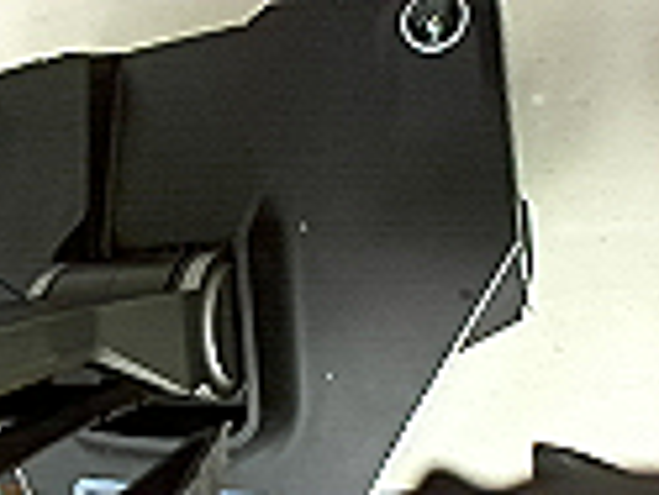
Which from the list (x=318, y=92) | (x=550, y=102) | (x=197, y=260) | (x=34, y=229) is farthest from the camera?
(x=550, y=102)

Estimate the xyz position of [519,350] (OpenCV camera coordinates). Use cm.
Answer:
(25.5, 13.9, 65.6)

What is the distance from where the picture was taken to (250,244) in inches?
15.64

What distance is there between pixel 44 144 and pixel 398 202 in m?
0.394

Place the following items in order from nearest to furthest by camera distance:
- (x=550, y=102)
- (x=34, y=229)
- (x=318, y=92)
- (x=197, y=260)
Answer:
(x=197, y=260) → (x=318, y=92) → (x=34, y=229) → (x=550, y=102)

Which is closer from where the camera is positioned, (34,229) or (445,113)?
(445,113)

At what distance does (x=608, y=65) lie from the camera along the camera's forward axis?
0.618 meters

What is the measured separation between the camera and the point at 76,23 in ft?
2.609

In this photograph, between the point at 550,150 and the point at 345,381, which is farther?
the point at 550,150

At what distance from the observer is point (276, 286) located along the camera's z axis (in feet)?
1.359

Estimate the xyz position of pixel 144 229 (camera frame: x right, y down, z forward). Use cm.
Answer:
(-19.8, -2.0, 50.0)

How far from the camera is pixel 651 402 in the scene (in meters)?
0.628

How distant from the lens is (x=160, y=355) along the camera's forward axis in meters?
0.322

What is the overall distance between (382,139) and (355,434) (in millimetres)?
251

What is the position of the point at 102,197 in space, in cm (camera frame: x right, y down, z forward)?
(-24.7, -5.5, 50.5)

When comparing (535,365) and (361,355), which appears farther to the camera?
(535,365)

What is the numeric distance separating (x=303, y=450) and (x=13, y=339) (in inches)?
10.07

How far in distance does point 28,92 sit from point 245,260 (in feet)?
1.164

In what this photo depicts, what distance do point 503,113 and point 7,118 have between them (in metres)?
0.527

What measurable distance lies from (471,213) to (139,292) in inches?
10.66

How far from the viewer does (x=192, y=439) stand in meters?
0.126

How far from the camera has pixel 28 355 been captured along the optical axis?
235 mm

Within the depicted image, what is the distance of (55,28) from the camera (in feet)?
2.641
